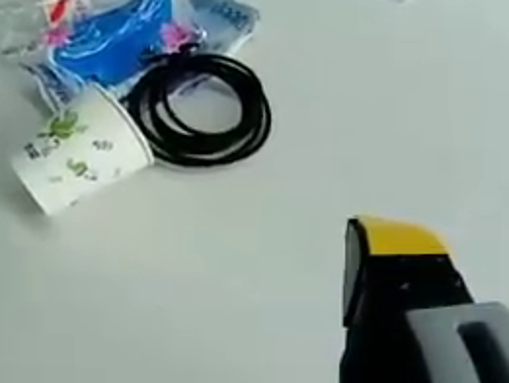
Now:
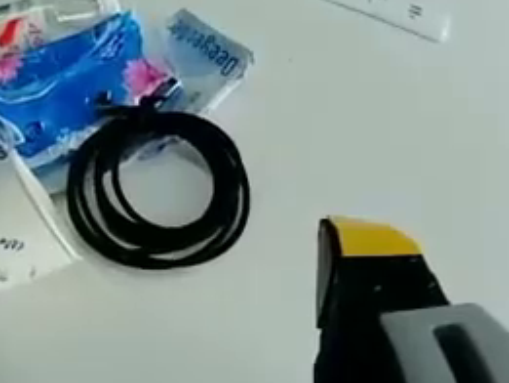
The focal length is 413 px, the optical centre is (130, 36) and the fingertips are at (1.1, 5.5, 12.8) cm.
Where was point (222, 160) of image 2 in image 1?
[246, 85]
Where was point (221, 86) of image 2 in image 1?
[236, 38]
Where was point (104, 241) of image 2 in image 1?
[162, 151]
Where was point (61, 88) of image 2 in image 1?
[115, 43]
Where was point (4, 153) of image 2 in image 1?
[71, 97]
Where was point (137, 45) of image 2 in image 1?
[168, 11]
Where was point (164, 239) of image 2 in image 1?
[212, 143]
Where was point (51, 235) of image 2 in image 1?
[134, 135]
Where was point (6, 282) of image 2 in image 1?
[96, 181]
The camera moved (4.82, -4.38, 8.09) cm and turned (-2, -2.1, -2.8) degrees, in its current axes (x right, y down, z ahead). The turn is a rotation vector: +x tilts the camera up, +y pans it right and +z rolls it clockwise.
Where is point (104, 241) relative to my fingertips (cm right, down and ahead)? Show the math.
Same point in image 1: (162, 151)
Lens distortion: too large to triangulate
Depth by eye ≈ 22.1 cm
Right of the camera ≈ -1.6 cm
Down from the camera ≈ 12.0 cm
Offset = (right, down, depth) - fingertips = (-1.6, 12.0, 22.1) - (1.1, 5.5, 12.8) = (-2.7, 6.5, 9.3) cm
Would closing now pinch that exact spot? no
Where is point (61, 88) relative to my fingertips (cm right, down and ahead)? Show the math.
Same point in image 1: (115, 43)
Lens distortion: small
With the camera's turn undone = (115, 43) rotated by (2, 2.1, 2.8) degrees = (130, 28)
Parallax in x = 130 - 61 = 69 px
Pixels from centre = 130 - 130 = 0 px
Depth = (focal length · move right - pixels from centre · move ahead) / parallax = (413 · 4.82 - 0 · 8.09) / 69 = (1990.66 - 0) / 69 = 1990.66 / 69 = 28.9 cm
Right of the camera = (x - centre x) · depth / focal length = (61 - 130) · 28.9 / 413 = -4.8 cm
Down from the camera = (y - centre y) · depth / focal length = (88 - 36) · 28.9 / 413 = 3.6 cm
Offset = (right, down, depth) - fingertips = (-4.8, 3.6, 28.9) - (1.1, 5.5, 12.8) = (-5.9, -1.9, 16.1) cm
Would closing now pinch that exact spot? no
